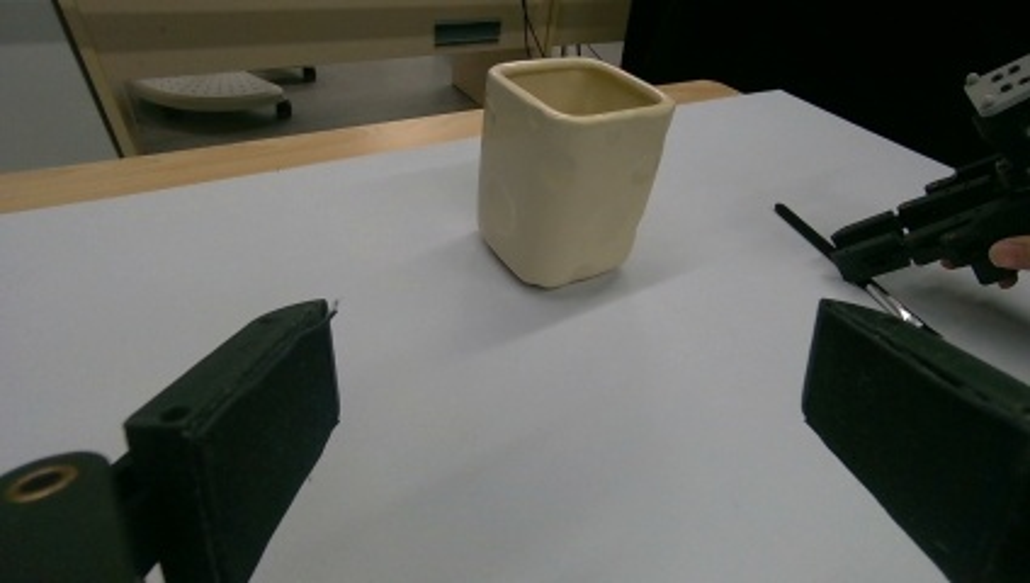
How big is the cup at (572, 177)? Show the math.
Real span ≈ 13.0 cm
Edge pixels: (565, 281), (582, 59)
Span in the image = √((582 - 565)² + (281 - 59)²) = 223 px
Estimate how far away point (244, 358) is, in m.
0.07
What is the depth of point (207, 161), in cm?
41.3
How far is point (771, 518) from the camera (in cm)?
21.5
